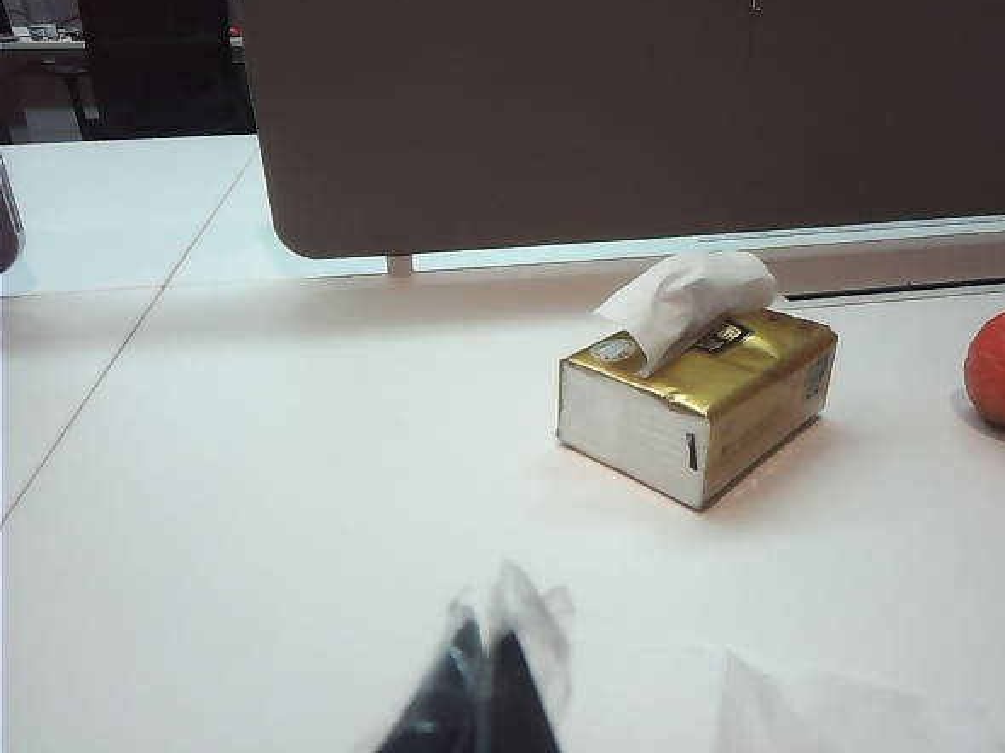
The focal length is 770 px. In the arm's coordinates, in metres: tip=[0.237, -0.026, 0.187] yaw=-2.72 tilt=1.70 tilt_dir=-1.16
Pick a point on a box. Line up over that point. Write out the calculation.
Box: pixel (717, 413)
Going straight down, the gripper lands: below the image
Gap right in the image ≈ 0.080 m
Gap up in the image ≈ 0.257 m
Image right, in the arm's axes = (cos(yaw), sin(yaw)) = (cos(-2.72), sin(-2.72)) = (-0.912, -0.409)
Image up, in the arm's axes = (-sin(yaw), cos(yaw)) = (0.409, -0.912)
Move = gap right × image right + gap up × image up = 0.080 × (-0.912, -0.409) + 0.257 × (0.409, -0.912) = (0.032, -0.267) m
New position = tip + move = (0.237, -0.026) + (0.032, -0.267) = (0.269, -0.293) m
Distance to move = √(0.032² + (-0.267)²) = 0.269 m
Lined up already (within 0.02 m)? 0.269 ≥ 0.02, so no
